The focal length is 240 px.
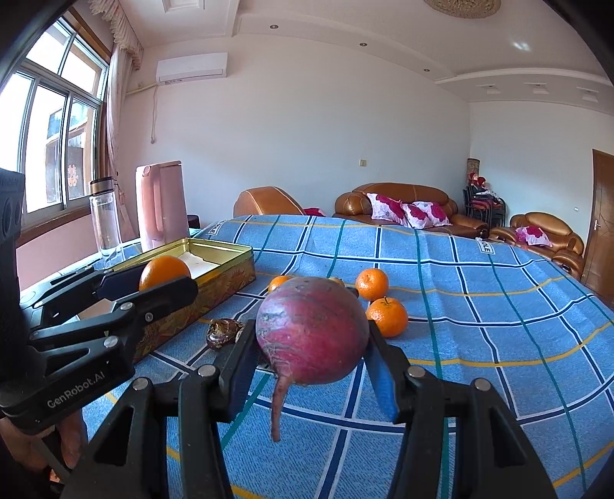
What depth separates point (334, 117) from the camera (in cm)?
247.5

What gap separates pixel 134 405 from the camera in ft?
0.16

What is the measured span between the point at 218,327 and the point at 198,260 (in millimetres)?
274

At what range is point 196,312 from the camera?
0.27 meters

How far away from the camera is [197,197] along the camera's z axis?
2301 mm

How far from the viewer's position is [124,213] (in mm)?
1778

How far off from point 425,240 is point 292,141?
8.099 ft

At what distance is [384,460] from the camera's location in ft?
0.37

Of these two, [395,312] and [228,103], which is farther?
[228,103]

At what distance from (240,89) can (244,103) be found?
0.19 meters

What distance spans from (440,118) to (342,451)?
173.18 inches

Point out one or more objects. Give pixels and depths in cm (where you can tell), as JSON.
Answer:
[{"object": "tin", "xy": [215, 282], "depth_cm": 29.9}, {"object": "red beet", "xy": [312, 330], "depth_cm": 8.5}, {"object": "clear bottle", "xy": [104, 215]}, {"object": "orange", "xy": [165, 271], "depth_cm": 12.6}, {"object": "pink jug", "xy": [161, 205], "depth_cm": 44.6}]

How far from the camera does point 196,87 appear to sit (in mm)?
1805

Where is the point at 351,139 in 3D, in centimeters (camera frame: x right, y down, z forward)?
(52.6, -158.0, 264.6)

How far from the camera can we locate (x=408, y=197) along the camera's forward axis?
282.9cm

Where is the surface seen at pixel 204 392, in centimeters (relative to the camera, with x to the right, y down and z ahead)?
(-3.5, 4.2, 6.4)

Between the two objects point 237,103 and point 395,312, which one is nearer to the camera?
point 395,312

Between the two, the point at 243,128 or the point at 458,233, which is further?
the point at 458,233
